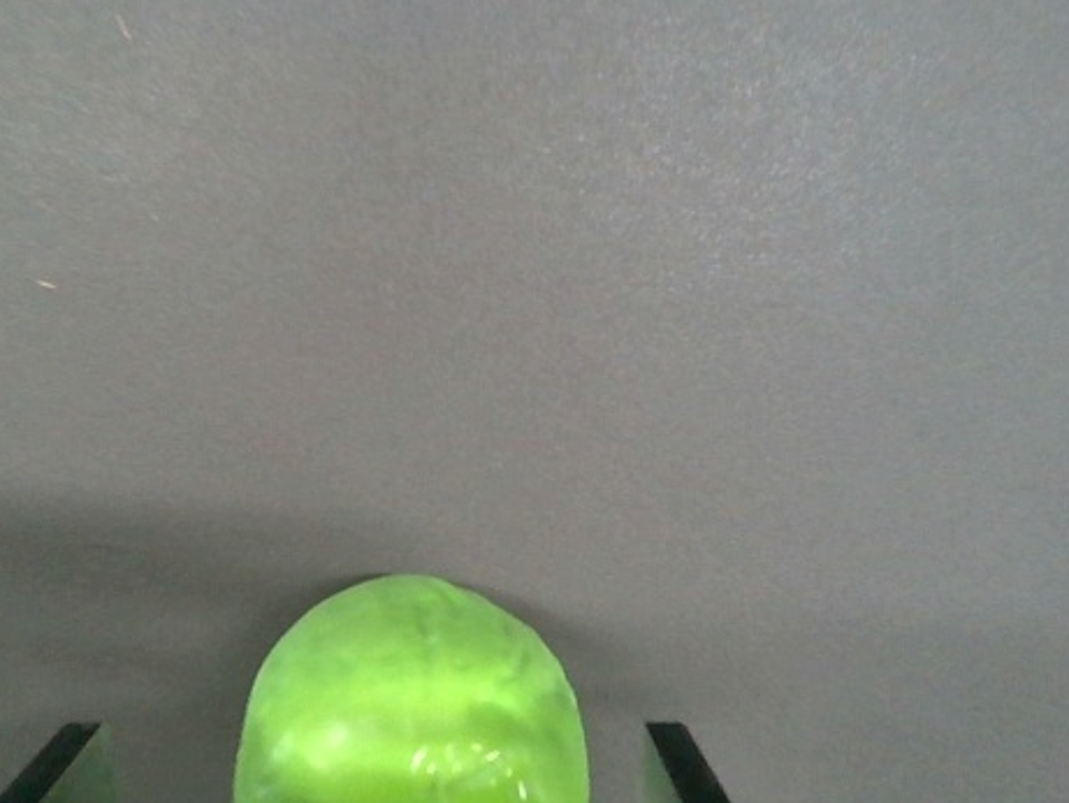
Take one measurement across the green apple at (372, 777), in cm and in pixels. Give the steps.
Physical span ≈ 6.8 cm
Edges: (235, 777), (590, 777)
Span in pixels = 590 - 235 = 355 px
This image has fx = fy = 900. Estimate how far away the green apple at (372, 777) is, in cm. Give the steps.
Depth = focal length · physical span / span in pixels = 900 · 6.8 / 355 = 17.2 cm
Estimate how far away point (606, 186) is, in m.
0.212
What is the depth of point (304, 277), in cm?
21.4
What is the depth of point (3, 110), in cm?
21.1
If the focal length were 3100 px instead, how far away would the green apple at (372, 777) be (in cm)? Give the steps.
Depth = focal length · physical span / span in pixels = 3100 · 6.8 / 355 = 59.4 cm
